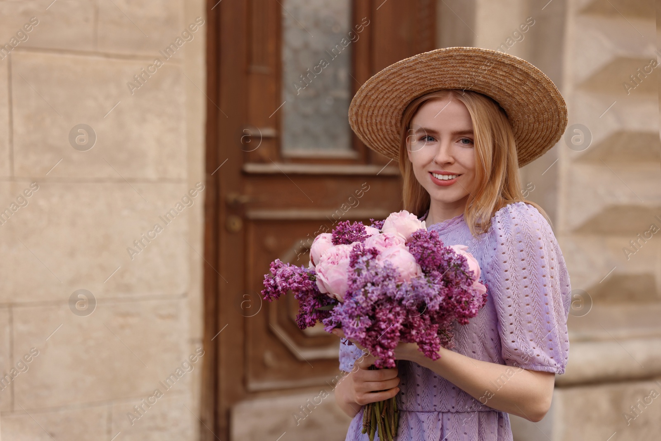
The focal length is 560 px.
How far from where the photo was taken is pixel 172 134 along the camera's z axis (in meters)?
2.77

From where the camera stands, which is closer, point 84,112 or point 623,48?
point 84,112

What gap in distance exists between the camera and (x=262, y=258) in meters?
3.24

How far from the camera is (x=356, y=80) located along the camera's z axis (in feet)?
11.1

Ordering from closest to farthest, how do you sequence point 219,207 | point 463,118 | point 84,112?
point 463,118, point 84,112, point 219,207

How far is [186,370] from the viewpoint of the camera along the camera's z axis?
2854 millimetres

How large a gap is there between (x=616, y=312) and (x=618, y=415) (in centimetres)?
59

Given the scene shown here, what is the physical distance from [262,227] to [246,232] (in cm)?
10

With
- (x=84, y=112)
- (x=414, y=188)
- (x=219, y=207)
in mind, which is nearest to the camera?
(x=414, y=188)

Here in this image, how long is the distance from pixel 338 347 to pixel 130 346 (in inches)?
47.8

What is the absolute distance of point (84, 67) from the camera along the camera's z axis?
259 centimetres

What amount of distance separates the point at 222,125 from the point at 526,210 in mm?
2140

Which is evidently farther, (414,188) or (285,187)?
(285,187)

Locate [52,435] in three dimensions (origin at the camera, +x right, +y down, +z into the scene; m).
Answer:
(-1.30, 1.00, 2.60)

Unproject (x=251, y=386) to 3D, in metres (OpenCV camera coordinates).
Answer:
(-0.45, 0.96, 3.22)

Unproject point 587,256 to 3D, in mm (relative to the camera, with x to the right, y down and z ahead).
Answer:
(1467, 205, 3186)

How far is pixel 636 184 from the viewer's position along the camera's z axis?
10.7 ft

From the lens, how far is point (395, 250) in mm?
1131

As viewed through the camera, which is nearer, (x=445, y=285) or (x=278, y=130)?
(x=445, y=285)

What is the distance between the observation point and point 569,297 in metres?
1.49

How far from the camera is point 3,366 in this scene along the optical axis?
8.21ft

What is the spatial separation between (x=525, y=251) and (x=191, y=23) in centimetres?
233

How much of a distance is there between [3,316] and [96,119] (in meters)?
0.99
